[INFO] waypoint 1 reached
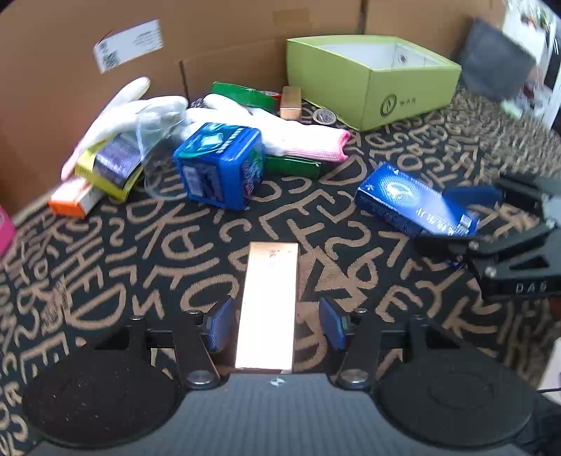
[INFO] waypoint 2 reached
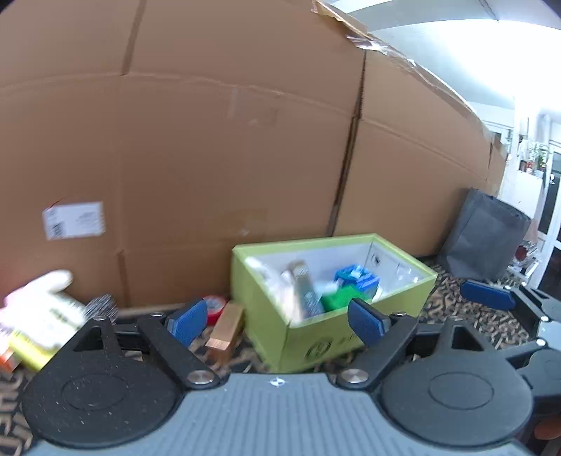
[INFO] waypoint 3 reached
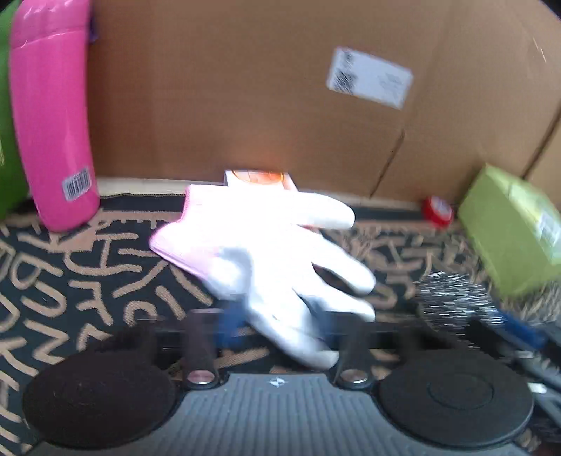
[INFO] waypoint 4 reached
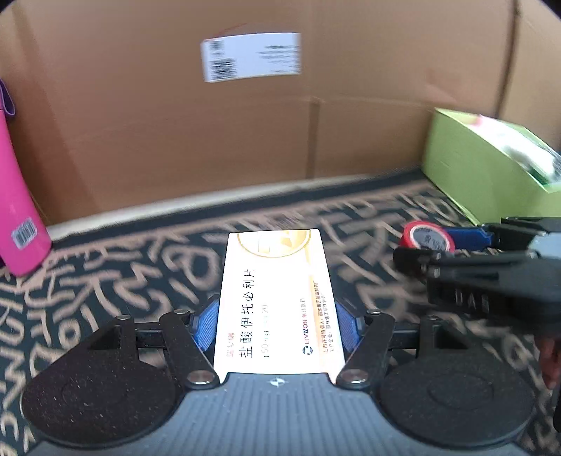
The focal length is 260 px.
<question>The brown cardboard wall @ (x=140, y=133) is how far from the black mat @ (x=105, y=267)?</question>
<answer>around 12.5 centimeters</answer>
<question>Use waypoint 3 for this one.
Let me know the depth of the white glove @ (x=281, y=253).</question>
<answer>around 17.1 centimeters</answer>
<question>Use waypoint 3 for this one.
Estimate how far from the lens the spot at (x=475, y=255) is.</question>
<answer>around 27.1 centimeters</answer>
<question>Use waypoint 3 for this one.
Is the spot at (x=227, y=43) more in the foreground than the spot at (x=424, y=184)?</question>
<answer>yep</answer>
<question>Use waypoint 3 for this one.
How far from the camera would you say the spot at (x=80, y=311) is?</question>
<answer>around 12.8 centimeters</answer>
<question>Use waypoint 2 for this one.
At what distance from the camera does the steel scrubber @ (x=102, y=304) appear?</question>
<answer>around 25.8 centimeters</answer>
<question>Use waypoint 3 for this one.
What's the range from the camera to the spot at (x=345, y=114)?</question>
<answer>around 21.5 centimeters</answer>
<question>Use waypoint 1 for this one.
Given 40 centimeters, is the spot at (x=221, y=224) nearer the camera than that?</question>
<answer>yep</answer>
